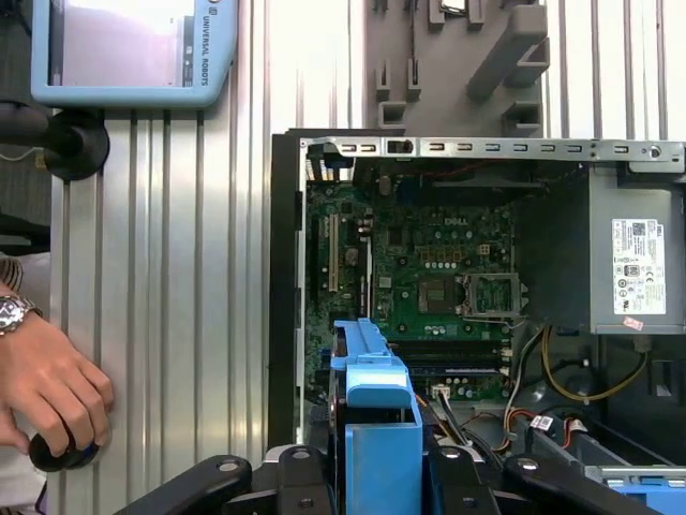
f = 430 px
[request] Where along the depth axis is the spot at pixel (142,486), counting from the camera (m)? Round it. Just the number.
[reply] 0.49
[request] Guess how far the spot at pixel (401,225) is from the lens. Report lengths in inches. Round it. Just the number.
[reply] 19
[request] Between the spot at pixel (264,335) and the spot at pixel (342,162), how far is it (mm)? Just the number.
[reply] 243
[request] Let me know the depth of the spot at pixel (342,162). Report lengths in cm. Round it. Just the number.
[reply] 35
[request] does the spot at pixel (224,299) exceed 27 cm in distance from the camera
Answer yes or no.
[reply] yes
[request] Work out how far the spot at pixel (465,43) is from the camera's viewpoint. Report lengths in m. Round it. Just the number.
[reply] 0.50
